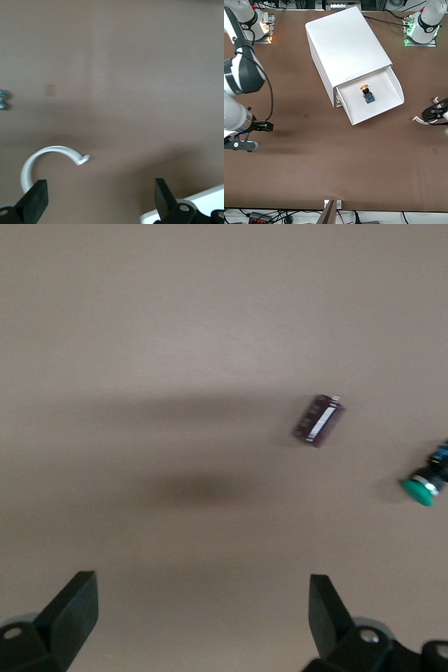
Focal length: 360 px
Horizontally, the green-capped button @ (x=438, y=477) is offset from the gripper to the right.
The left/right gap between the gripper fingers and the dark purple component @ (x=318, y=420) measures 0.10m to the right.
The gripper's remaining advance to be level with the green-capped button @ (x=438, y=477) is 0.23m.
